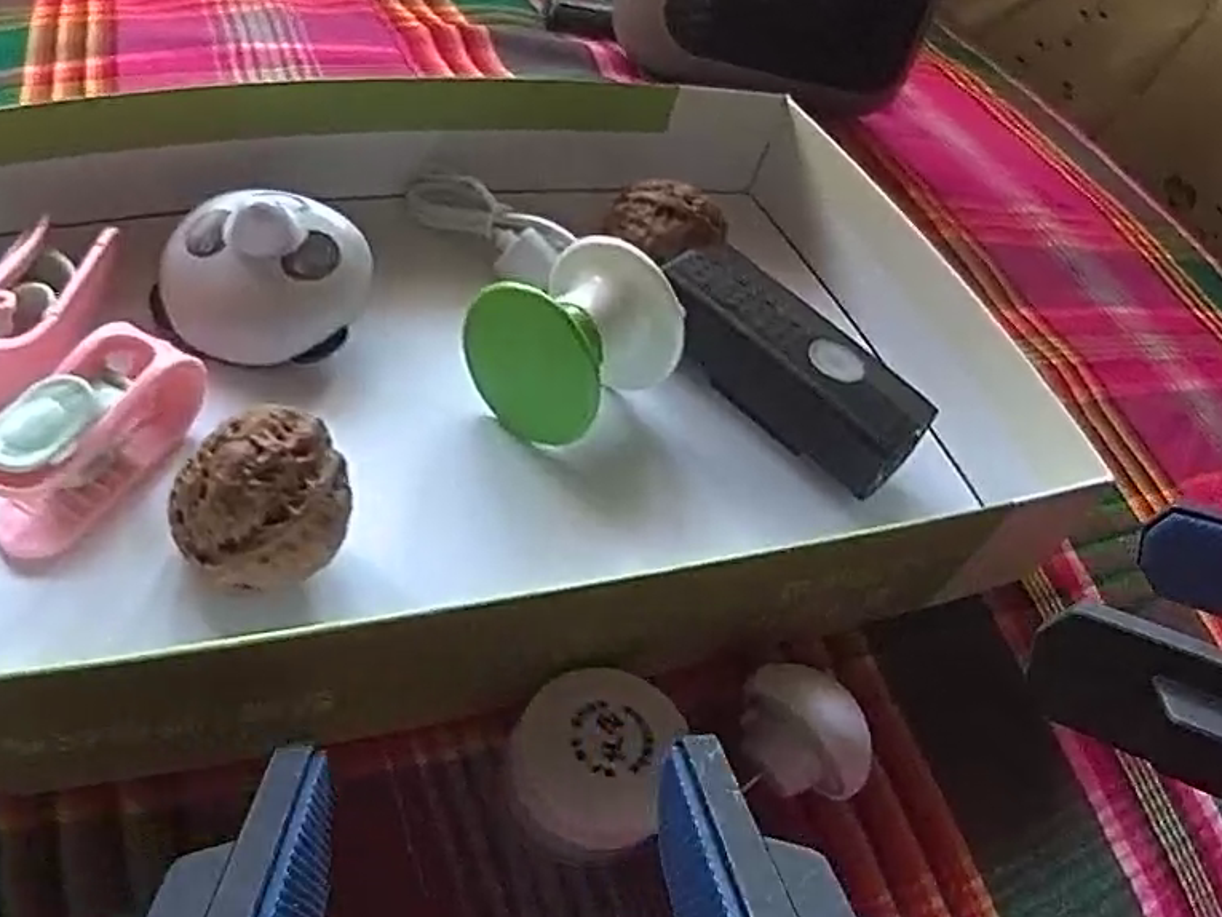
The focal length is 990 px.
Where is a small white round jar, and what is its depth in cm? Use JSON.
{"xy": [593, 745], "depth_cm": 13.9}
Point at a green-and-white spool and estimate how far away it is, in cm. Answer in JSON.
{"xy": [575, 347], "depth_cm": 17.8}
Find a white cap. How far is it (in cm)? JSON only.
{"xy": [804, 727], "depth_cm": 14.3}
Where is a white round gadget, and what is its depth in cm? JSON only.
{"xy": [264, 269], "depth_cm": 18.9}
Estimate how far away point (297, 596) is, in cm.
16.4
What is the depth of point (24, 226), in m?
0.211
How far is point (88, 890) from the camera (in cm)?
12.8
